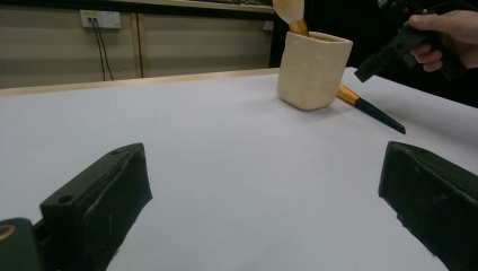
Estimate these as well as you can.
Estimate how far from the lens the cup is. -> 35.7 centimeters
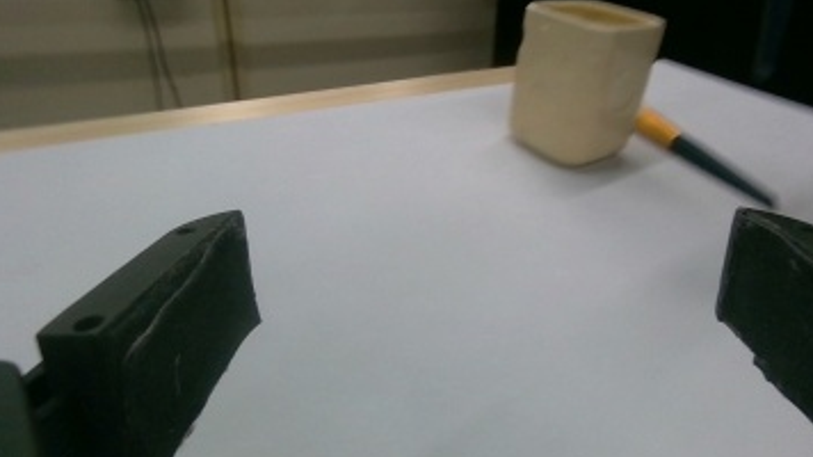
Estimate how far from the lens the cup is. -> 34.8 centimeters
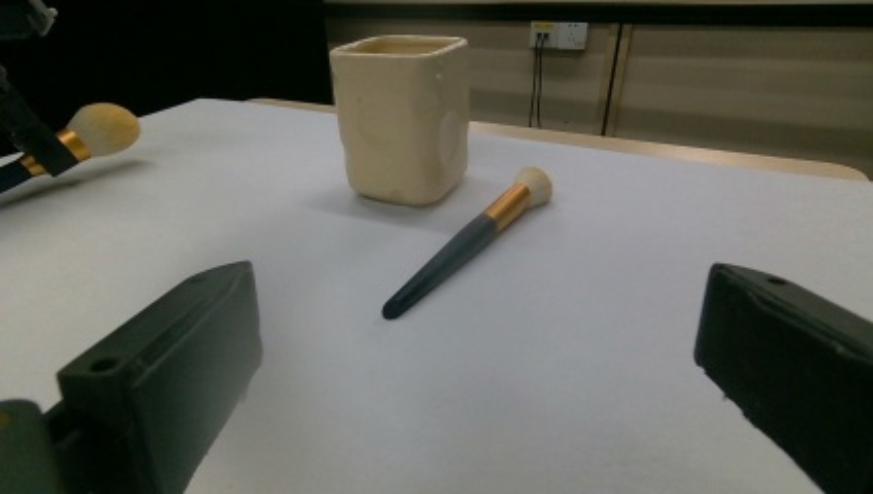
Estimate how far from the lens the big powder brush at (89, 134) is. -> 40.4 centimeters
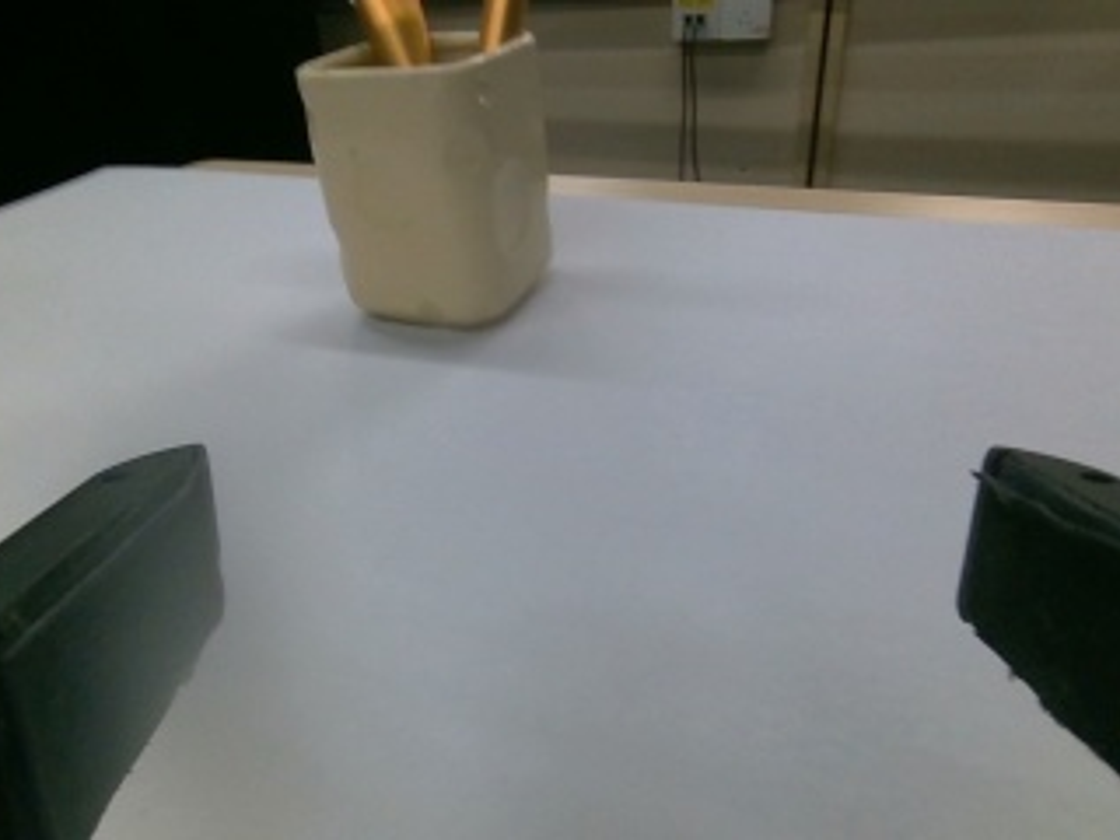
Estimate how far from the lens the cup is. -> 29.1 centimeters
